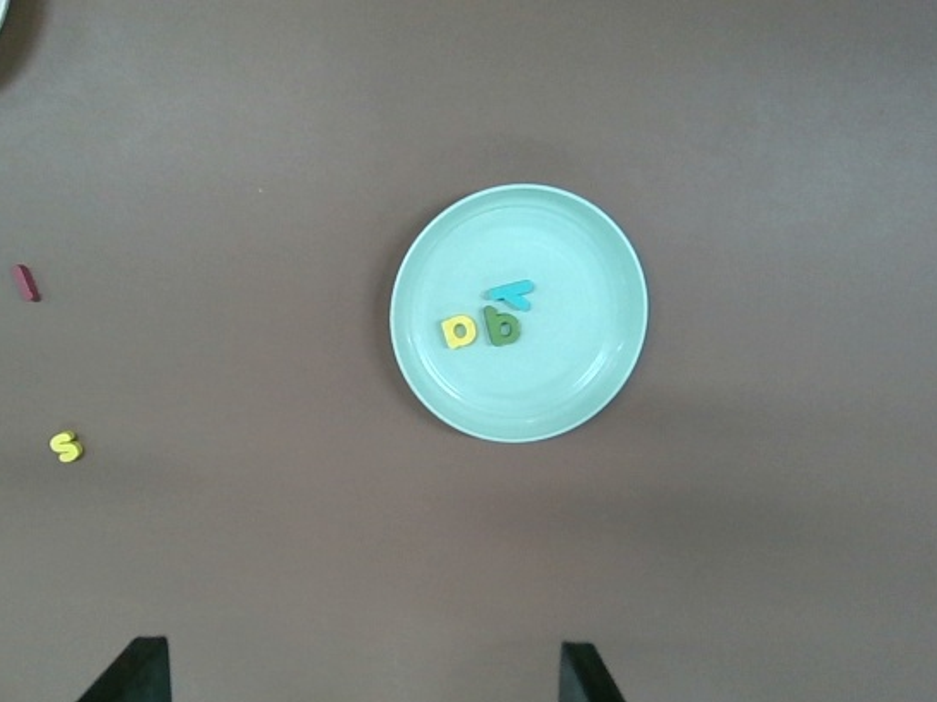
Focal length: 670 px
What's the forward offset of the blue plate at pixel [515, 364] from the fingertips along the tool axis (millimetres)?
~388 millimetres
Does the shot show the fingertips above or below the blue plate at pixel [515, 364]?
Below
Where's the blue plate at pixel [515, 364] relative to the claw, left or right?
Right
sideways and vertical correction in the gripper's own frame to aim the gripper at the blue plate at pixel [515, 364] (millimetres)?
Right 97 millimetres, then up 56 millimetres
